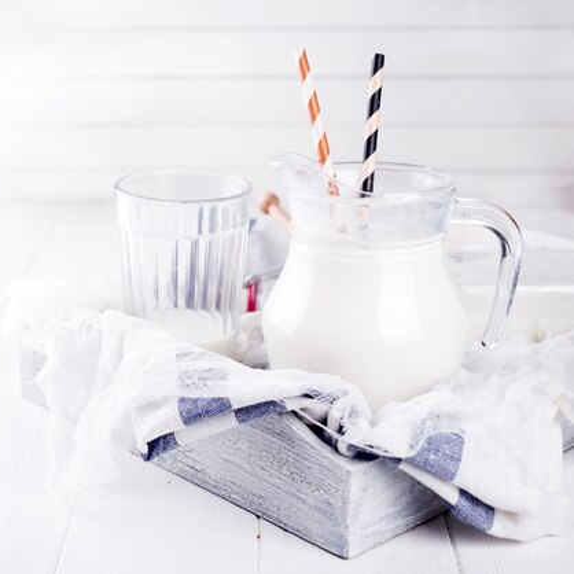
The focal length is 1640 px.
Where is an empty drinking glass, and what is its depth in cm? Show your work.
Position in the image: (184, 251)
Endpoints: (170, 170), (202, 346)
Span in the image = sqrt((202 - 170)^2 + (346 - 170)^2) = 179 px
True span: about 10.9 cm
Distance = focal length * true span / span in the image = 1640 * 10.9 / 179 = 99.9 cm
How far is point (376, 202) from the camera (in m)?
0.873
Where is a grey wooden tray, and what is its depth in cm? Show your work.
Position in the image: (295, 479)
Endpoints: (24, 393), (567, 446)
Span in the image = sqrt((567 - 24)^2 + (446 - 393)^2) = 546 px
True span: about 28.7 cm
Distance = focal length * true span / span in the image = 1640 * 28.7 / 546 = 86.2 cm
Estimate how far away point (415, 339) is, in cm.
89.3
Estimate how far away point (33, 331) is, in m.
1.025
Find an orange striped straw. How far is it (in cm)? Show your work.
Position in the image: (315, 118)
Endpoints: (300, 50), (334, 194)
Span in the image = sqrt((334 - 300)^2 + (194 - 50)^2) = 148 px
True span: about 8.2 cm
Distance = focal length * true span / span in the image = 1640 * 8.2 / 148 = 90.9 cm
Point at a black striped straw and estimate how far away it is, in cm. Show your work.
Position in the image: (372, 122)
Endpoints: (367, 191), (378, 54)
Span in the image = sqrt((378 - 367)^2 + (191 - 54)^2) = 137 px
True span: about 7.4 cm
Distance = focal length * true span / span in the image = 1640 * 7.4 / 137 = 88.6 cm
